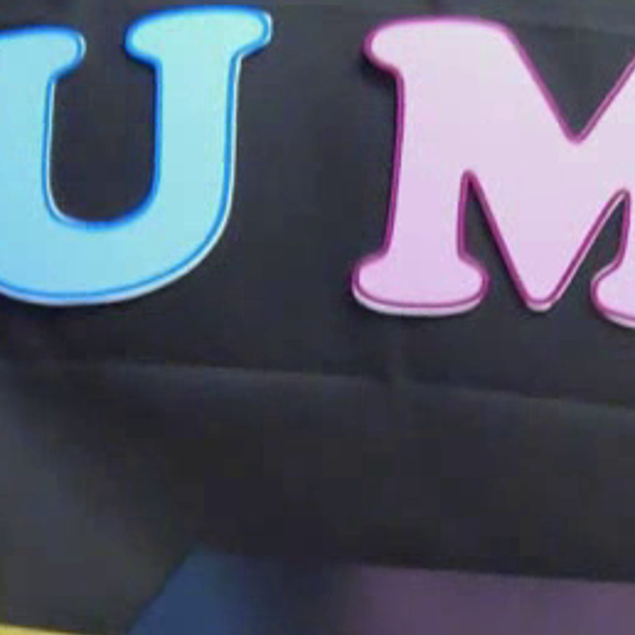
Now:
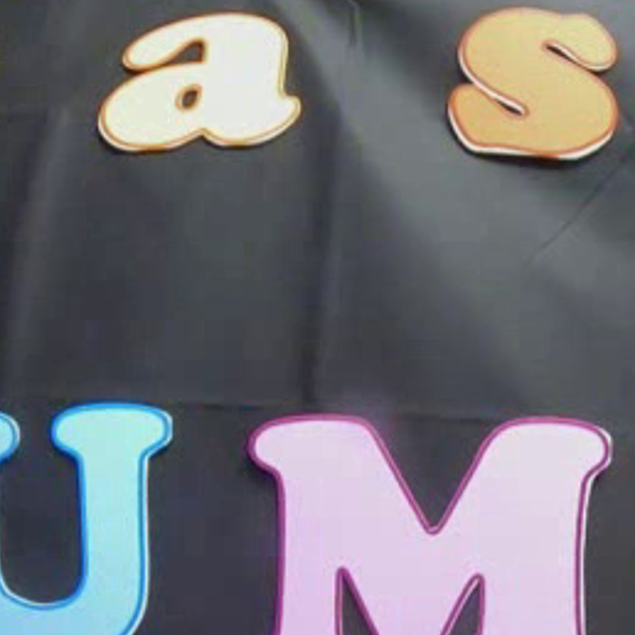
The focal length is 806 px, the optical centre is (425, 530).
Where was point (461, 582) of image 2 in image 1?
[604, 196]
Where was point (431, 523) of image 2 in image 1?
[575, 130]
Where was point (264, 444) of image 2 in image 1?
[383, 42]
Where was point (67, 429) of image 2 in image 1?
[146, 36]
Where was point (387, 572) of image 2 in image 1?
[520, 181]
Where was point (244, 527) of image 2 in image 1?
[354, 131]
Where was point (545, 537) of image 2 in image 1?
out of view
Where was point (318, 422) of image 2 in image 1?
[448, 23]
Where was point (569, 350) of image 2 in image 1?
out of view
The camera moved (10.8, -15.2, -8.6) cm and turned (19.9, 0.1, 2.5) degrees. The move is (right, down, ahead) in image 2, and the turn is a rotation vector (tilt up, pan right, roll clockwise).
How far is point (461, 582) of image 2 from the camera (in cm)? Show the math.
In image 1: (604, 196)
Lens distortion: too large to triangulate
Estimated depth ≈ 78.8 cm
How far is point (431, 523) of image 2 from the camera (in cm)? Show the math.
In image 1: (575, 130)
Lens distortion: too large to triangulate
Estimated depth ≈ 79.3 cm
